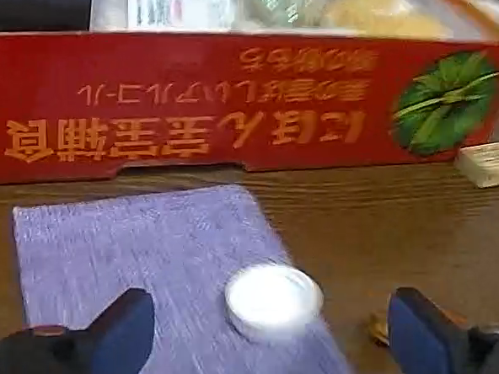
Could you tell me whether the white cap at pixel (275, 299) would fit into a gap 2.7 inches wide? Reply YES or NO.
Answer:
YES
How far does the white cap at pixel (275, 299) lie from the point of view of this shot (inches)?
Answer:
approx. 8.2 inches
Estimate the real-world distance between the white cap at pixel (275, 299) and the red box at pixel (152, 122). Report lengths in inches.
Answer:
approx. 3.7 inches
